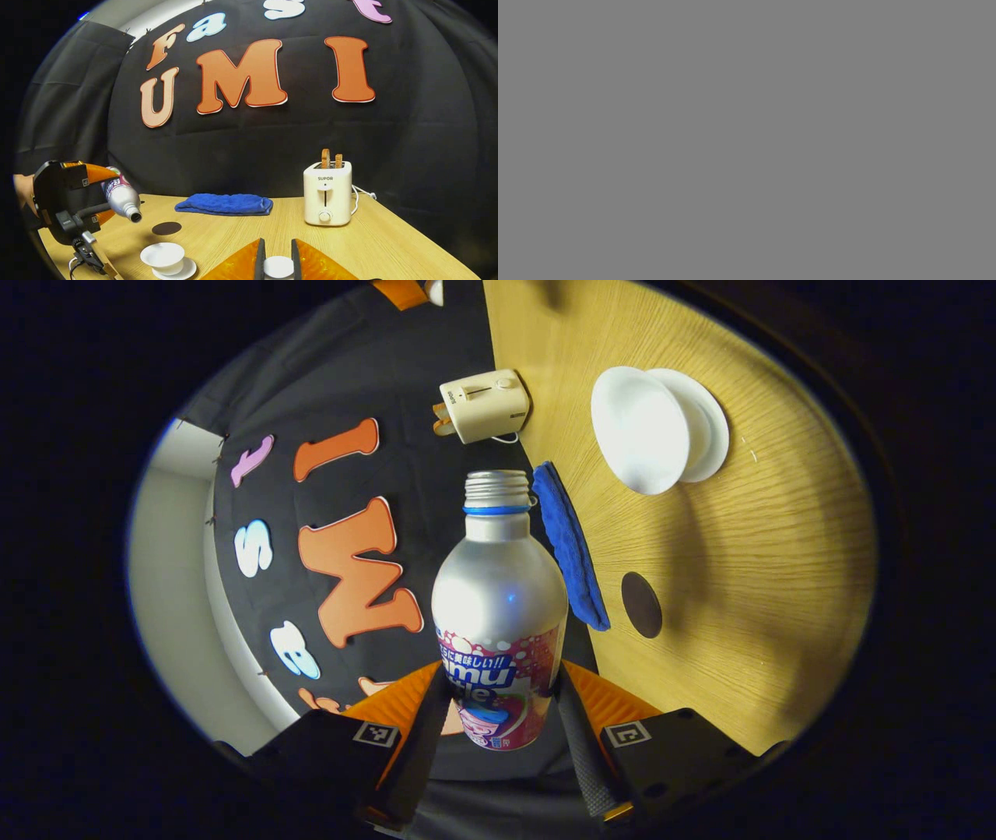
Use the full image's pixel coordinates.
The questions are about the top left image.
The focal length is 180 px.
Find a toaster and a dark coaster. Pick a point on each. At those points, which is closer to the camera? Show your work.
Toaster: at (329, 193), depth: about 40.4 cm
Dark coaster: at (166, 228), depth: about 44.7 cm
Depths: 40.4 < 44.7
Closer: toaster
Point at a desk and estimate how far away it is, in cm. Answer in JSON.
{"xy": [391, 259], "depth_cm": 22.8}
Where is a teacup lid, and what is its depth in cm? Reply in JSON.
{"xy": [279, 267], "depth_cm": 10.9}
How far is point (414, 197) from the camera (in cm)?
55.6
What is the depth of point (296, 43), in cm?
53.2
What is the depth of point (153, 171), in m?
0.79
